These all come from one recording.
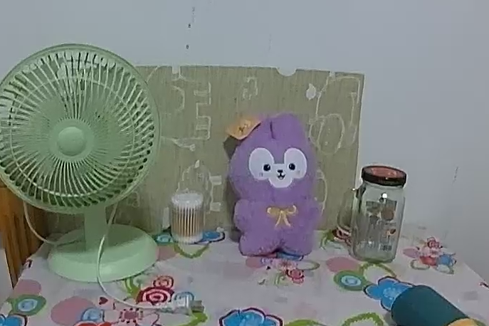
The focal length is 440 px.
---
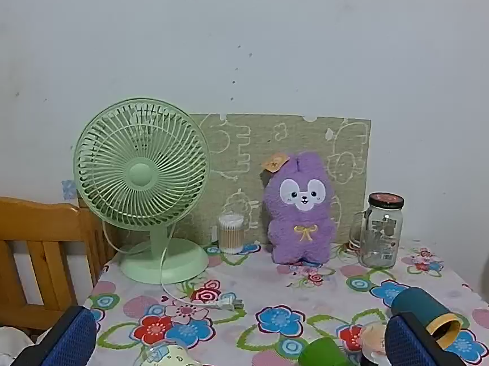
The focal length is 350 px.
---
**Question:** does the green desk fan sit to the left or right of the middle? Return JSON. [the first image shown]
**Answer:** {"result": "left"}

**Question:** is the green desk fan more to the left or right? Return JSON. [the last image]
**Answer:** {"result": "left"}

